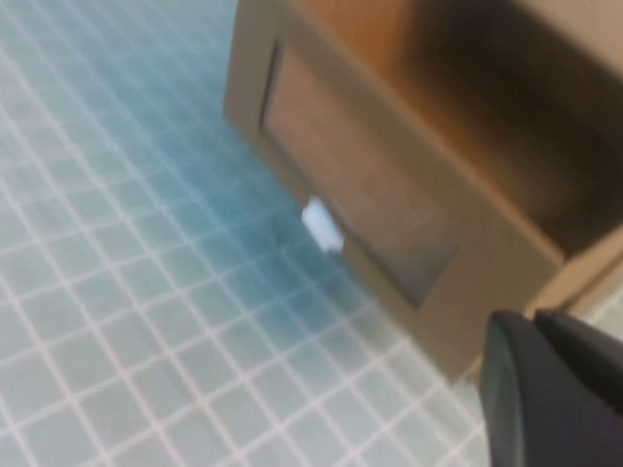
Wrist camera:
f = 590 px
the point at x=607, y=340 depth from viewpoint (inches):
4
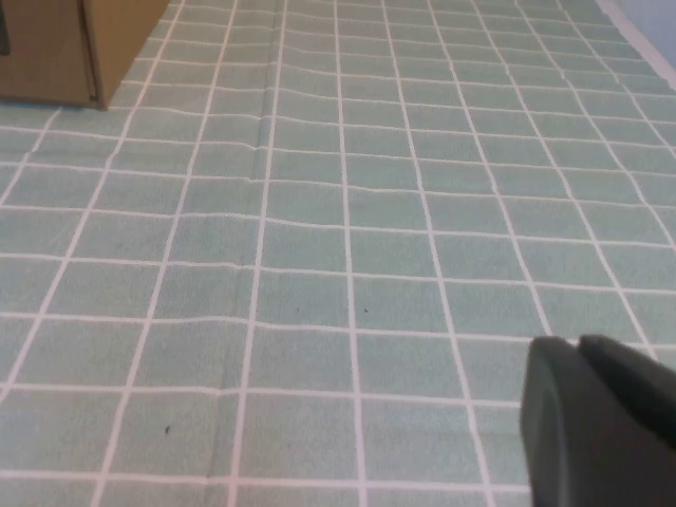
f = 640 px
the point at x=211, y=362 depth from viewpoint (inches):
11
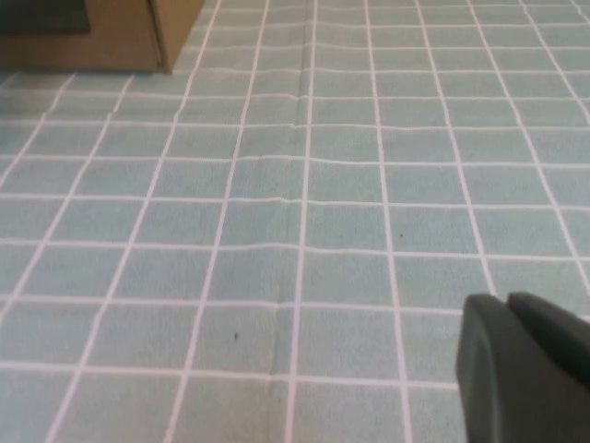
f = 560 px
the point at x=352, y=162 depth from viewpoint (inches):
14
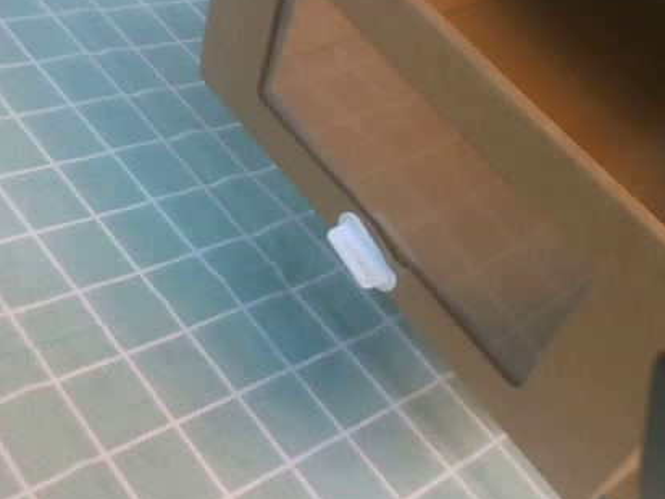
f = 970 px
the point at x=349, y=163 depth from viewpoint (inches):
18
